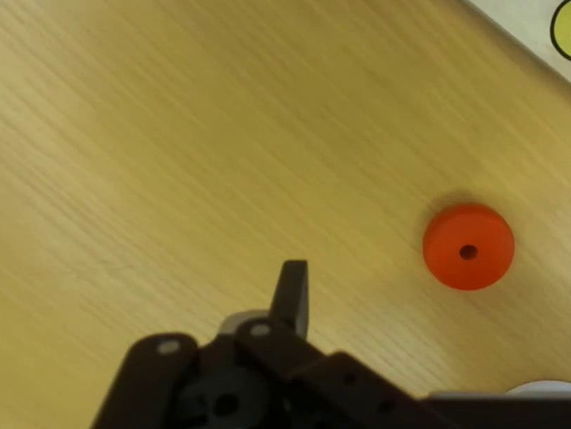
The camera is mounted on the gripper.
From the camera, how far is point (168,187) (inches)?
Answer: 8.9 inches
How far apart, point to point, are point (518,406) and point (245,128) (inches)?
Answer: 6.0 inches
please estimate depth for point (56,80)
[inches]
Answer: 8.6 inches
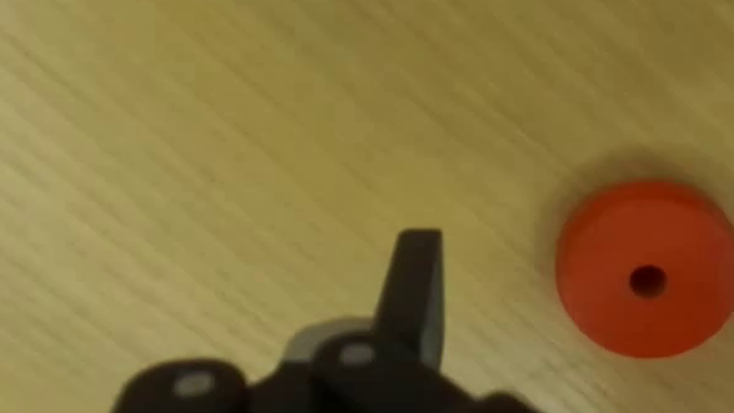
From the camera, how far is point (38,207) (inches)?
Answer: 7.9 inches
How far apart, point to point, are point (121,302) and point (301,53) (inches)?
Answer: 2.7 inches
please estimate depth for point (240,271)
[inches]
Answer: 7.8 inches
